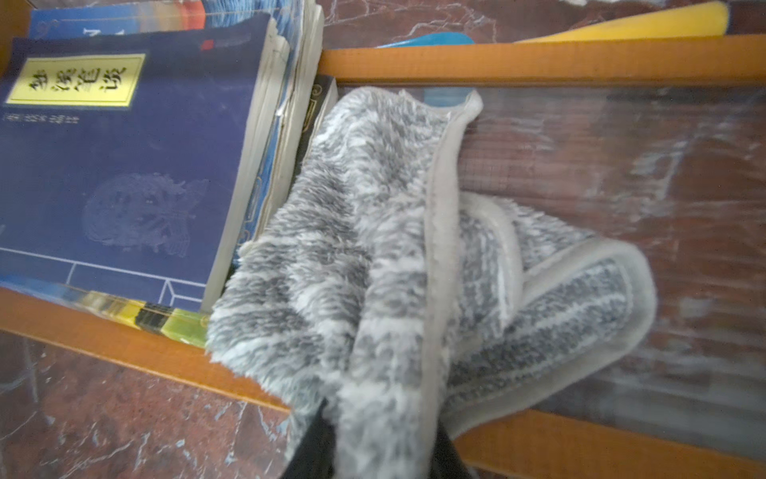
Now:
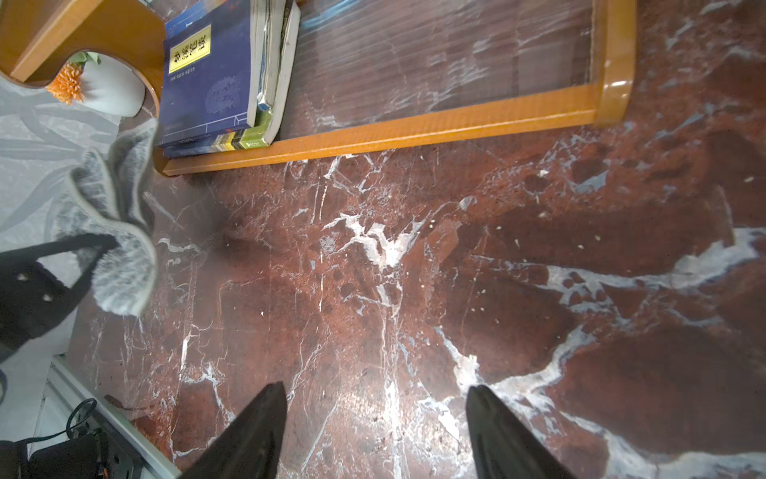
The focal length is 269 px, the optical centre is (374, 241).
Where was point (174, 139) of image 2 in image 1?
out of view
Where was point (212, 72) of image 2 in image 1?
[123, 146]
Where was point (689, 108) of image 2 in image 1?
out of view
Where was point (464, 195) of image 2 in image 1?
out of view
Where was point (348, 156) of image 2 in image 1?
hidden
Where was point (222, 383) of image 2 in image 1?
out of view
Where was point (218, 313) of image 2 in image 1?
out of view
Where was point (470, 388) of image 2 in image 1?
moved
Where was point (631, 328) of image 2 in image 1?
out of view
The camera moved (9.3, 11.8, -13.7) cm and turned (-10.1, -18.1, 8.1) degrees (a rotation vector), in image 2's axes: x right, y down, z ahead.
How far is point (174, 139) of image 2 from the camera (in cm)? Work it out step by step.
Match in image 1: out of view, so can't triangulate
Depth ≈ 32.5 cm
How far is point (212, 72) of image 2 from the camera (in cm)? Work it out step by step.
Match in image 1: (123, 146)
Lens distortion: small, but non-square pixels can throw off triangulation
Depth ≈ 29.1 cm
